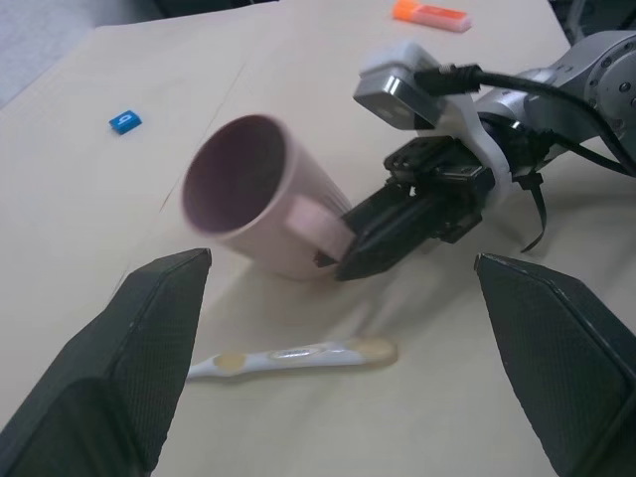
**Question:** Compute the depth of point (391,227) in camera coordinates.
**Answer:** 21.3 centimeters

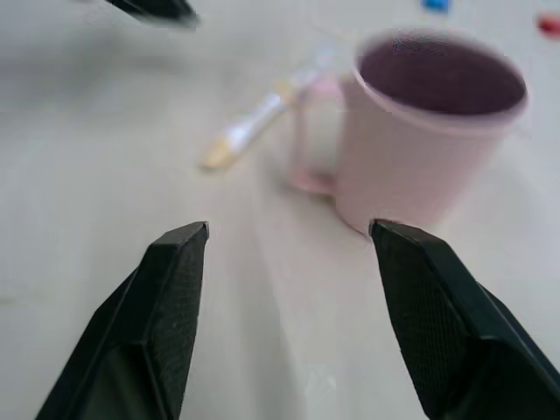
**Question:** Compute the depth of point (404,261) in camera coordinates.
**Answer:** 7.8 centimeters

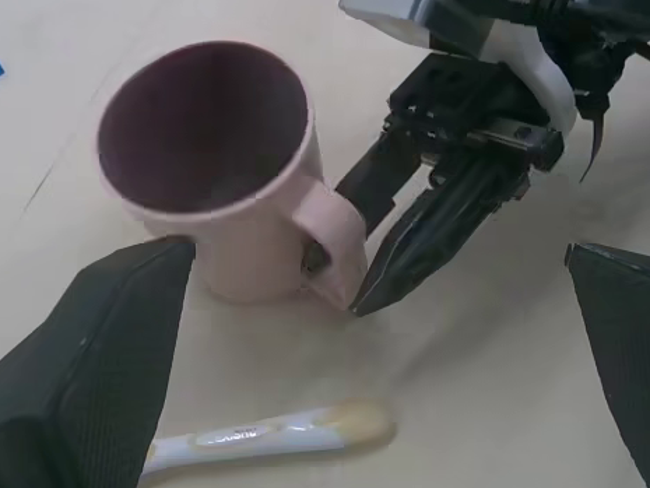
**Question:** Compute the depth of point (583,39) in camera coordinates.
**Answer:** 20.2 centimeters

